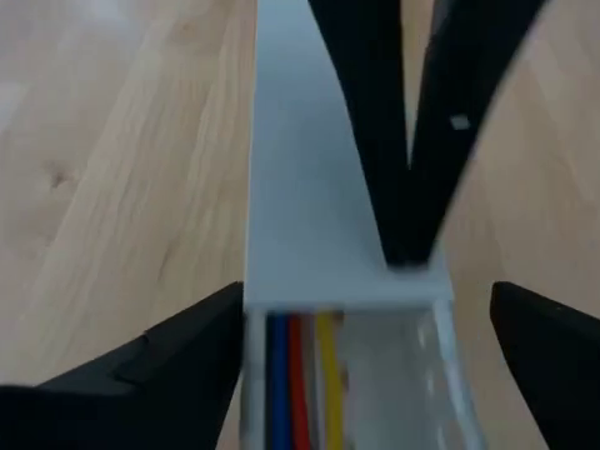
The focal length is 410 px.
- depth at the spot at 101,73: 212 millimeters.
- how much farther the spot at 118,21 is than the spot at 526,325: 150 millimeters.
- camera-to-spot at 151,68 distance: 214 millimeters.
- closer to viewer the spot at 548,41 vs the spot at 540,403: The spot at 540,403.
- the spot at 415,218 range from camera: 89 millimeters.
